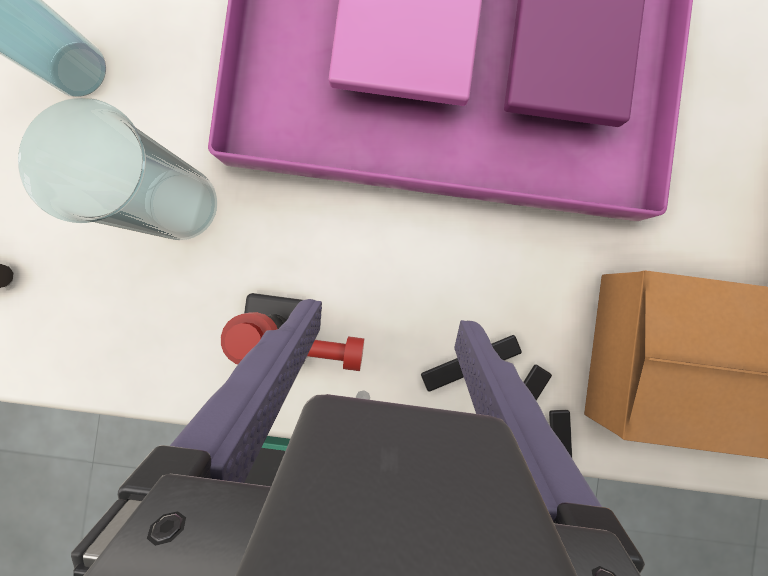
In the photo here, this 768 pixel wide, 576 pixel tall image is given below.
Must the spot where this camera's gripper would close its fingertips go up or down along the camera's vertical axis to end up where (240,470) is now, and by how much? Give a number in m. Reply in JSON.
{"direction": "down", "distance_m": 0.026}

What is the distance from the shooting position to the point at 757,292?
31.8 centimetres

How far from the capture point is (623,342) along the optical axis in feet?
1.093

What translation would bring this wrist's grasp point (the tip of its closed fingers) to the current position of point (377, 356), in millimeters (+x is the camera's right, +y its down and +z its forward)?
(-10, 61, 210)

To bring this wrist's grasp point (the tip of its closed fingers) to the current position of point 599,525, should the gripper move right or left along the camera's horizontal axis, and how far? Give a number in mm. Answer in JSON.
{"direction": "right", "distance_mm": 42}

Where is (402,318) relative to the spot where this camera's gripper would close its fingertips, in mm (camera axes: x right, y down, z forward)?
(19, 17, 211)

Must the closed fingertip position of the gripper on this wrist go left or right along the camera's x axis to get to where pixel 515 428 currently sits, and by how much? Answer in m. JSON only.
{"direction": "right", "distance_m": 0.036}

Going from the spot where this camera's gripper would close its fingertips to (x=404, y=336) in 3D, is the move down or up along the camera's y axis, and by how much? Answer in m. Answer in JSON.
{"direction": "down", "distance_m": 0.038}

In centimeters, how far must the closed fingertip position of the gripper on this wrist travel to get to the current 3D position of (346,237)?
23.0

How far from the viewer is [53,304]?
37.5cm

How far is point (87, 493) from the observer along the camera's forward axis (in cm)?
114.3

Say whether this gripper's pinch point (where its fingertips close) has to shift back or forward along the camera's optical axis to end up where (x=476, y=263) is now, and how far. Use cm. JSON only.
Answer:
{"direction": "forward", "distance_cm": 21.2}

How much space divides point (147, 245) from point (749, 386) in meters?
0.647

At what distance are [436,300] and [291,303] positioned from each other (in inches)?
6.59

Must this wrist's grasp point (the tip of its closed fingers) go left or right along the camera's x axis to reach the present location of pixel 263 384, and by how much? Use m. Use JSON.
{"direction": "left", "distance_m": 0.039}

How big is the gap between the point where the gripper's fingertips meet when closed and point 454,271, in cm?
23.0

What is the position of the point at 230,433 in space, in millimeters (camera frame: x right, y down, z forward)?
(-38, 36, 79)

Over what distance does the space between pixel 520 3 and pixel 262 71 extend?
291 mm

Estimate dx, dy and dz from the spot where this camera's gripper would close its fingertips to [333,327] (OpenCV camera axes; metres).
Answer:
(-0.062, 0.027, 0.210)

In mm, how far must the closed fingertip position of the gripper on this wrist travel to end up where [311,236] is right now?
242
